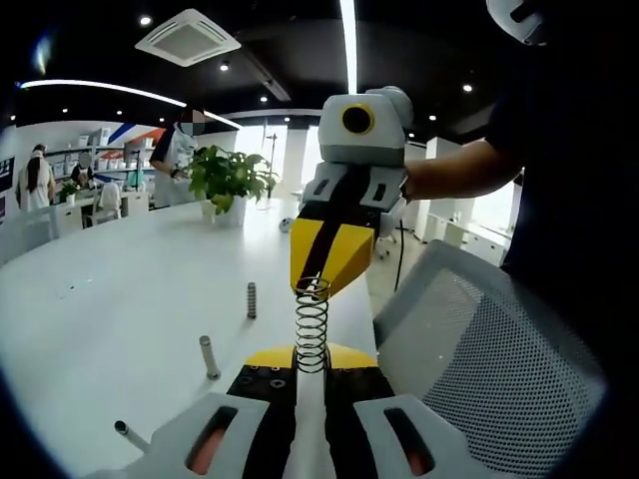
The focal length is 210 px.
Please report the distance between the lens and the surface at <275, 114>. (in m) A rough figure will do. 4.5 meters
What's the depth of the surface at <153, 126> in this frame? (in m) A rough figure will do. 3.5 meters
At what distance from the camera does the surface at <293, 144> appear? (in m) A rough figure will do. 4.9 meters
